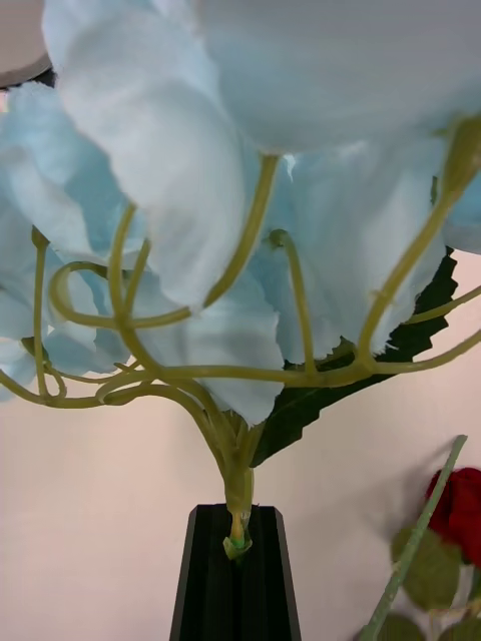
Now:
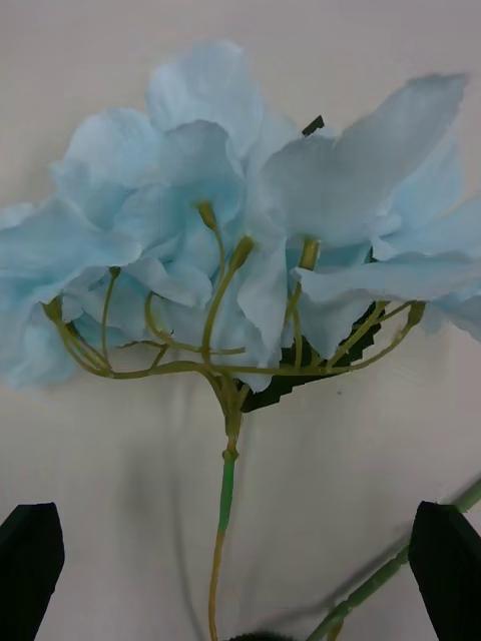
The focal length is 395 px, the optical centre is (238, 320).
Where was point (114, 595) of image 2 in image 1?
out of view
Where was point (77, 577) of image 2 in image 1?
out of view
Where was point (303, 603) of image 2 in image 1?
out of view
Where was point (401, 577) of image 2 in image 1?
out of view
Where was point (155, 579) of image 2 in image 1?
out of view
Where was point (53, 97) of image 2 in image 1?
out of view
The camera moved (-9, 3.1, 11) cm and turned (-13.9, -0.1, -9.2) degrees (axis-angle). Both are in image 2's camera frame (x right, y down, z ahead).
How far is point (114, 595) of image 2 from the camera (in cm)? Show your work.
Same point in image 1: out of view, so can't triangulate
Depth ≈ 16.3 cm
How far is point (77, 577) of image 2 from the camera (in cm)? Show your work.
Same point in image 1: out of view, so can't triangulate
Depth ≈ 15.9 cm
